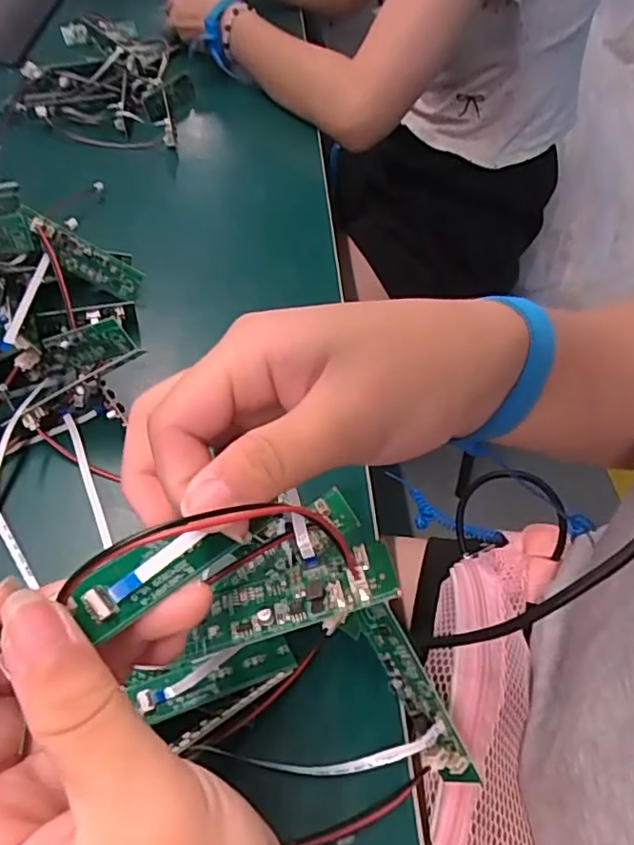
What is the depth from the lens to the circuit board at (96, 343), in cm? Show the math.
Opposite edges: (47, 360), (127, 333)
Physical span across the view ≈ 4.6 cm
Span in pixels = √((127 - 47)² + (360 - 333)²) = 84 px
Focal length ≈ 600 px
Distance from the camera = focal length · physical span / span in pixels = 600 · 4.6 / 84 = 32.9 cm
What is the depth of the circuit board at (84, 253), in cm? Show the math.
Opposite edges: (28, 222), (139, 291)
Physical span across the view ≈ 8.5 cm
Span in pixels = √((139 - 28)² + (291 - 222)²) = 131 px
Distance from the camera = focal length · physical span / span in pixels = 600 · 8.5 / 131 = 38.9 cm
